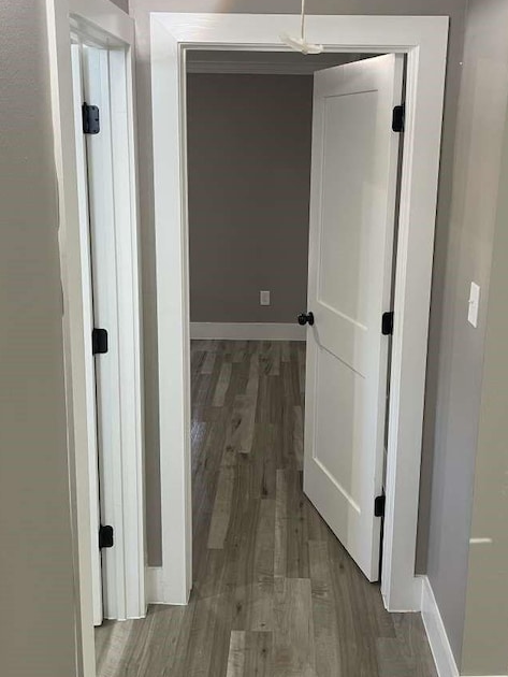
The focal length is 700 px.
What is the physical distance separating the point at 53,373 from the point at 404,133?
150 centimetres

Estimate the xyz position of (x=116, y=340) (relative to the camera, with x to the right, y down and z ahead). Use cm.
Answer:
(-47, 0, 240)

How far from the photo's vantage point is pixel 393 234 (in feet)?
8.28

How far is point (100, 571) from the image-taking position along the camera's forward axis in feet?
8.63

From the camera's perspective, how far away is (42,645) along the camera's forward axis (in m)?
1.57

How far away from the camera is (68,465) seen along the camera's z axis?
66.5 inches

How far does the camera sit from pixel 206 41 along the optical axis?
7.29 ft

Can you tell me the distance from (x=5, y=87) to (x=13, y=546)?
86cm

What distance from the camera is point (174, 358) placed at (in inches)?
98.6

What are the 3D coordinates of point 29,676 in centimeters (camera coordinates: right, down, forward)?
(-46, 69, 151)

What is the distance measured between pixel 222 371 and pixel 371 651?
2.96 meters

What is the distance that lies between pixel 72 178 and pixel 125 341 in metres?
0.86

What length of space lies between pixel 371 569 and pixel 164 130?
1886 millimetres

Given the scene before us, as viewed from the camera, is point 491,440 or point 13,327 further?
point 491,440

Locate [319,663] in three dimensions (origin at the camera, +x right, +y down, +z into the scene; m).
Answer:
(0.23, 1.11, 2.48)

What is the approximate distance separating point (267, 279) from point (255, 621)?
3579mm

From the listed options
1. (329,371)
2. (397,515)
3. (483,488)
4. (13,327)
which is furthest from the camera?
(329,371)

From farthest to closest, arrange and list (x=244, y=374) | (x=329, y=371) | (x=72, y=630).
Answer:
(x=244, y=374)
(x=329, y=371)
(x=72, y=630)

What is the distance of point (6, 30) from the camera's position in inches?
49.6

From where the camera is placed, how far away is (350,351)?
2930mm

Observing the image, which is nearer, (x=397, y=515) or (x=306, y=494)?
(x=397, y=515)

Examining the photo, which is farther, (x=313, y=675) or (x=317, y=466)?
(x=317, y=466)

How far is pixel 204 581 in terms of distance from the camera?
115 inches
